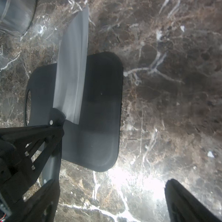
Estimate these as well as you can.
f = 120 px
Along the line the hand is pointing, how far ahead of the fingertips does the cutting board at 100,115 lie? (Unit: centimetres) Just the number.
13.1

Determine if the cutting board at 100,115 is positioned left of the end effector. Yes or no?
yes

